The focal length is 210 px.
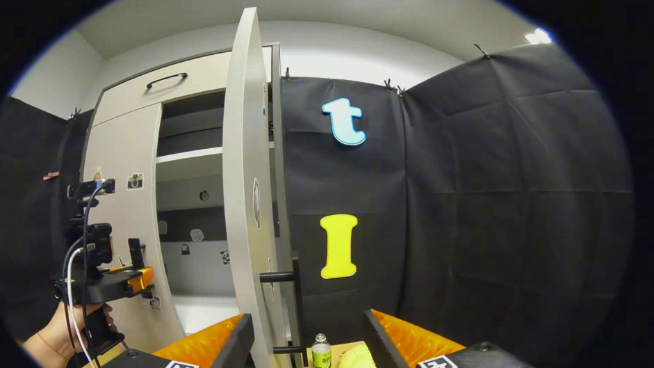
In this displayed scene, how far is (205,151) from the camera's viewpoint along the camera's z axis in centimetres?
32.4

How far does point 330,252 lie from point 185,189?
0.550 metres

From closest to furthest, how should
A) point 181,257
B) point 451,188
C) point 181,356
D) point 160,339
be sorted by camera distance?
point 181,356, point 160,339, point 181,257, point 451,188

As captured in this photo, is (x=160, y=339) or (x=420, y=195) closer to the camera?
(x=160, y=339)

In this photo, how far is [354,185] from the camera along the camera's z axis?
78.8 centimetres

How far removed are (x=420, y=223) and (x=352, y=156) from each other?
39.4 cm

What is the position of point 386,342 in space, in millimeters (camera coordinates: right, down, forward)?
(35, 89, 75)

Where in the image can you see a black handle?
[167, 79]

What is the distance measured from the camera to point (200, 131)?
1.793 ft

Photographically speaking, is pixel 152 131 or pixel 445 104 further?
pixel 445 104

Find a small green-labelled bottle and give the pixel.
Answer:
(321,355)

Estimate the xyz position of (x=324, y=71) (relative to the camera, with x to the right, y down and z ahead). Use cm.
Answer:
(1.0, -65.5, 88.5)

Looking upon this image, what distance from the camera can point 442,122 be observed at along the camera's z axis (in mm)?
711

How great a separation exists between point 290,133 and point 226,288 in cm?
65.4

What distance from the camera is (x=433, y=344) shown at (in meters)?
0.062

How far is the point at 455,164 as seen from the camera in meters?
0.662

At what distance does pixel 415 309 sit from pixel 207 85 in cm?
106.4

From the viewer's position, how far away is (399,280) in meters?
0.750

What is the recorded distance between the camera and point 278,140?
1.121 ft
